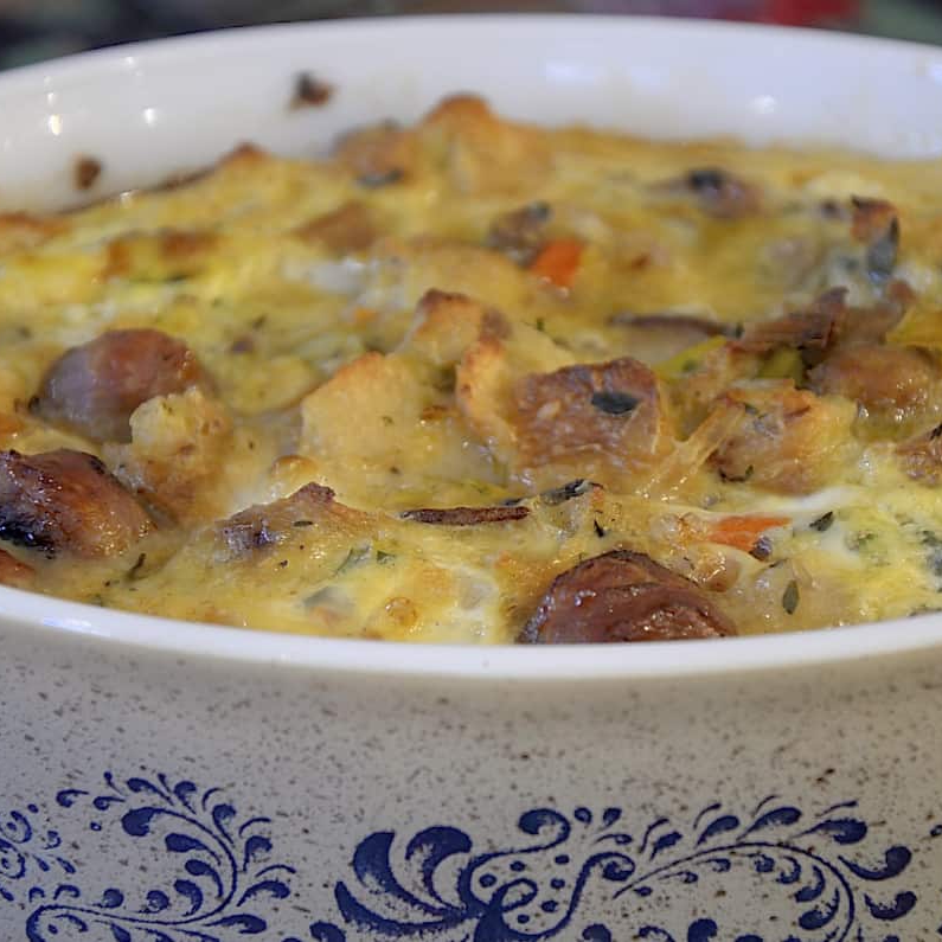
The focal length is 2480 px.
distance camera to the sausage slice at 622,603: 34.5 centimeters
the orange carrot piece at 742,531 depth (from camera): 37.9 centimeters
